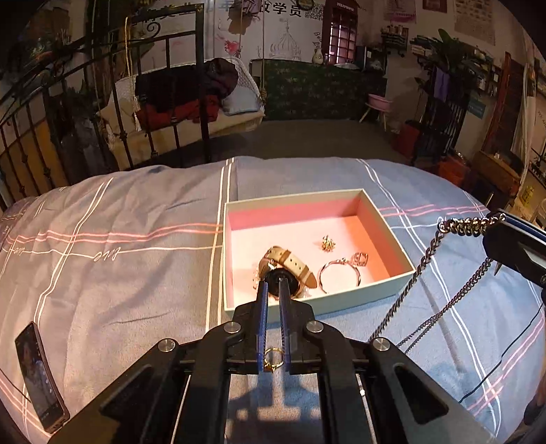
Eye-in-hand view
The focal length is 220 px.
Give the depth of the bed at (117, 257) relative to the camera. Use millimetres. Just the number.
258
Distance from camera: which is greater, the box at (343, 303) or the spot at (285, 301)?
box at (343, 303)
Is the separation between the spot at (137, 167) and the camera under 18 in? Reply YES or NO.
NO
